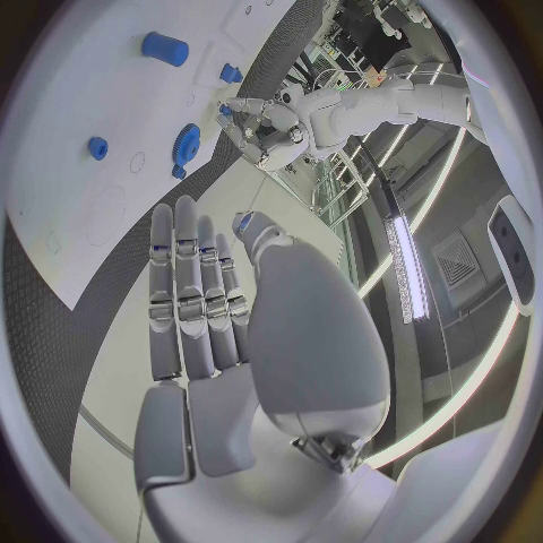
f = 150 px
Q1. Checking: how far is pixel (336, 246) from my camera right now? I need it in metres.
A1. Around 1.428 m.

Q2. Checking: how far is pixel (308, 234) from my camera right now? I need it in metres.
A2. Around 1.319 m.

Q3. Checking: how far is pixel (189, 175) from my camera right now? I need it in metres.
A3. Around 0.302 m.

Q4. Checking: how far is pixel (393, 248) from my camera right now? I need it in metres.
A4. Around 0.531 m.

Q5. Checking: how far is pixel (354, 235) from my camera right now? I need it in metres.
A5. Around 2.667 m.

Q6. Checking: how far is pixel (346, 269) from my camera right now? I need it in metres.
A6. Around 2.401 m.

